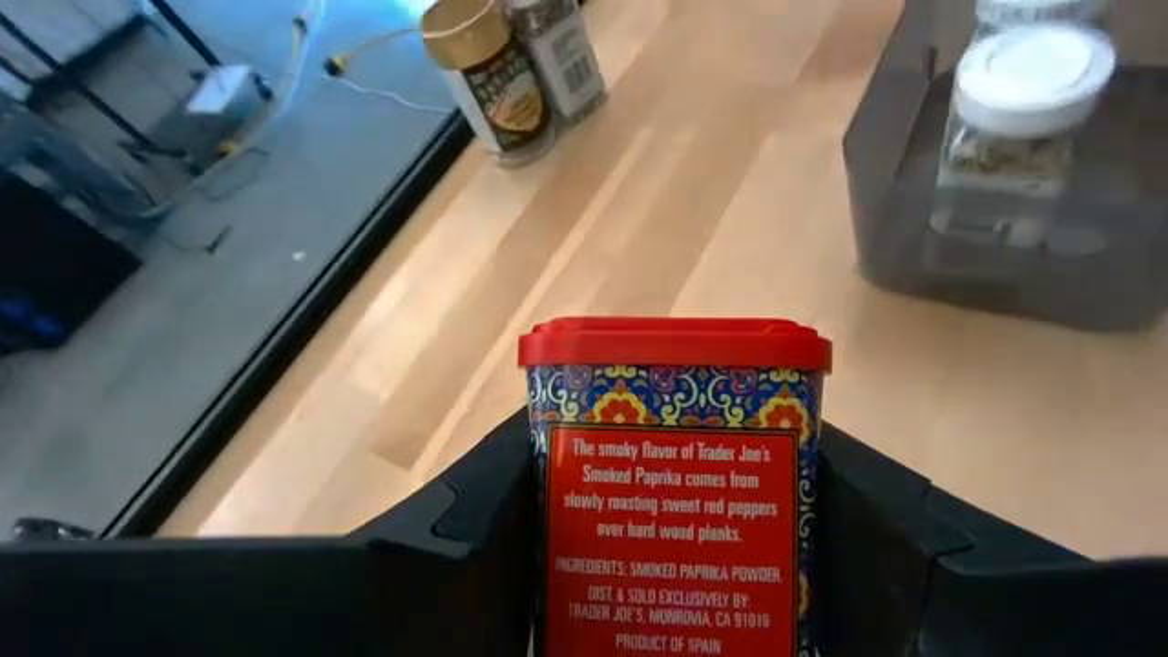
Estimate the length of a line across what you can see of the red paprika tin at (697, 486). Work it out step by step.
Physical span ≈ 3.6 cm
Endpoints: (541, 486), (814, 486)
Span in pixels = 814 - 541 = 273 px
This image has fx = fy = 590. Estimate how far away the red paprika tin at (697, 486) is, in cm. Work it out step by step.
Depth = focal length * physical span / span in pixels = 590 * 3.6 / 273 = 7.8 cm
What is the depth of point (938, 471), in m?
0.247
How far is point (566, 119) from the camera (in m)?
0.453
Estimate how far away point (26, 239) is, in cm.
208.6
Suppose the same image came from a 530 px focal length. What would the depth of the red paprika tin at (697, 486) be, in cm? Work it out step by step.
Depth = focal length * physical span / span in pixels = 530 * 3.6 / 273 = 7.0 cm
